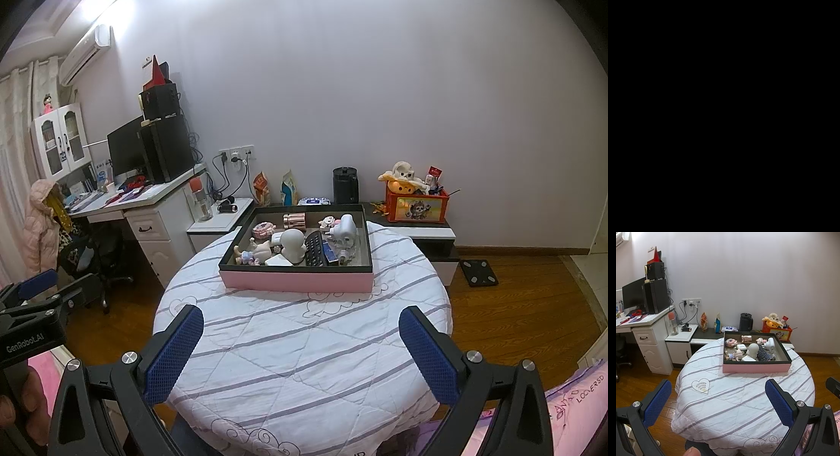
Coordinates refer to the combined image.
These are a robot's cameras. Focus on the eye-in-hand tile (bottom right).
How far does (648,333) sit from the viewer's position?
2.977 ft

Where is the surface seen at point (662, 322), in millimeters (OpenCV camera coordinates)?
(-701, -236, 1051)

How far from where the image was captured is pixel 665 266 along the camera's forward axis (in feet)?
3.310

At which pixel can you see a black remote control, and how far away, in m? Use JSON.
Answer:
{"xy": [762, 354], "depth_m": 0.496}

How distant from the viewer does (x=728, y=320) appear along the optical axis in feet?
4.665

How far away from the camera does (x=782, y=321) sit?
1.320m

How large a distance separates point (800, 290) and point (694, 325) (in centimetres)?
150.5

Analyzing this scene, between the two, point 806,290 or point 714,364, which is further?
point 806,290

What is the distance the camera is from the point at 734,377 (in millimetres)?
410

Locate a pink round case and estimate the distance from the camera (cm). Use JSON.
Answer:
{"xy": [731, 342], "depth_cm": 55.9}

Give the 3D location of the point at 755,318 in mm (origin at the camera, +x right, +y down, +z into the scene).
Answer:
(350, -329, 1390)

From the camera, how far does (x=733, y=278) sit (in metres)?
1.141

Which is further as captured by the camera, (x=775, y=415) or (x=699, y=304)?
(x=699, y=304)

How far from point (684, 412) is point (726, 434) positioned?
15.3 centimetres

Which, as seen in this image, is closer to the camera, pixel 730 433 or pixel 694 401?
pixel 730 433

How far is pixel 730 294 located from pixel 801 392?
1.210 m

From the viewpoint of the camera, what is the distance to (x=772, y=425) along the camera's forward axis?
24.7 cm

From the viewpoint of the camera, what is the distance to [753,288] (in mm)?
1198

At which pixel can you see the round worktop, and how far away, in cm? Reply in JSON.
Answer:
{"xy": [738, 410], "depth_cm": 29.9}

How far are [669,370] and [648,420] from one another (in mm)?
1404

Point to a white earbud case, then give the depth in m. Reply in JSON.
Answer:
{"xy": [742, 347], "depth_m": 0.536}
